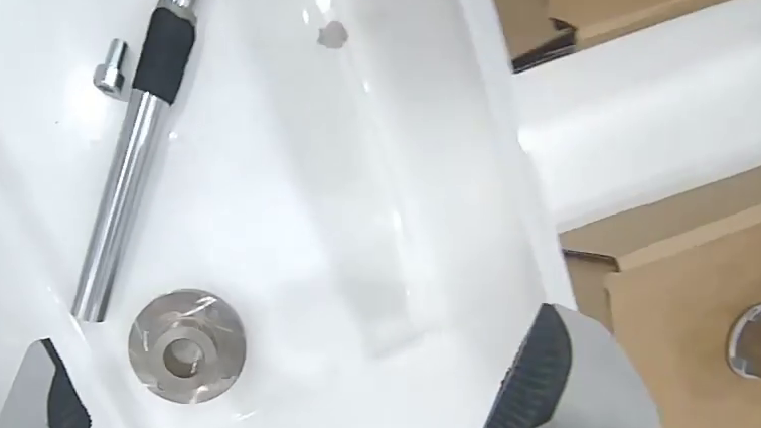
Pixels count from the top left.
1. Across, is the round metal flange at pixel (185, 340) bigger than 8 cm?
No.
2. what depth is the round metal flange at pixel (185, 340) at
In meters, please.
The round metal flange at pixel (185, 340) sits about 0.231 m away.
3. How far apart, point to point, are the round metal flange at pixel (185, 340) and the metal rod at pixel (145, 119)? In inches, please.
~4.0 in
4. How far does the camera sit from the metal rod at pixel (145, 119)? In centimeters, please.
Roughly 20.9 cm.
